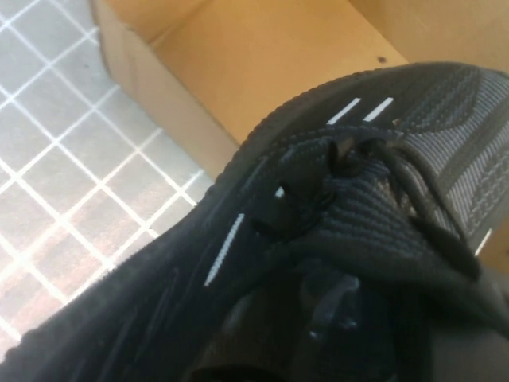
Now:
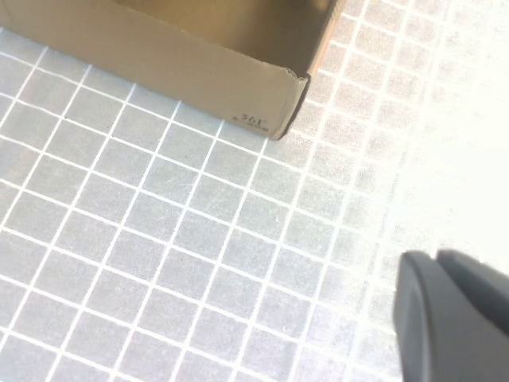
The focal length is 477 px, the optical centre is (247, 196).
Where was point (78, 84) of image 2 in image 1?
[179, 189]
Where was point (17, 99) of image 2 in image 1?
[104, 184]
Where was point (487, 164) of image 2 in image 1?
out of view
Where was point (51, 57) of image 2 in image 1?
[160, 144]
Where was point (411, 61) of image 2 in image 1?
out of view
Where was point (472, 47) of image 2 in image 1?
out of view
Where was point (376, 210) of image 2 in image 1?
out of view
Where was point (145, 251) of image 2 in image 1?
out of view
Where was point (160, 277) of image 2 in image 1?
out of view
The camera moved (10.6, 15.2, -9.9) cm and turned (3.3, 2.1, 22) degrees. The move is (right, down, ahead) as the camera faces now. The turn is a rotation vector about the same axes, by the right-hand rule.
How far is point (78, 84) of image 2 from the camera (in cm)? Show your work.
Match in image 1: (179, 189)
Lens distortion: small
Corrected for the turn = (179, 189) rotated by (-3.3, -2.1, -22) degrees = (169, 245)
Parallax in y = 245 - 84 = 161 px
Pixels from centre = 245 - 196 = 49 px
Depth = (focal length × move down - pixels from centre × move ahead) / parallax = (477 × 15.2 - 49 × (-9.9)) / 161 = (7250.4 - (-485.1)) / 161 = 7735.5 / 161 = 48.0 cm
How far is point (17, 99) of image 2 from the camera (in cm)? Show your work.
Match in image 1: (104, 184)
Lens distortion: small
Corrected for the turn = (104, 184) rotated by (-3.3, -2.1, -22) degrees = (96, 269)
Parallax in y = 269 - 99 = 170 px
Pixels from centre = 269 - 196 = 73 px
Depth = (focal length × move down - pixels from centre × move ahead) / parallax = (477 × 15.2 - 73 × (-9.9)) / 170 = (7250.4 - (-722.7)) / 170 = 7973.1 / 170 = 46.9 cm
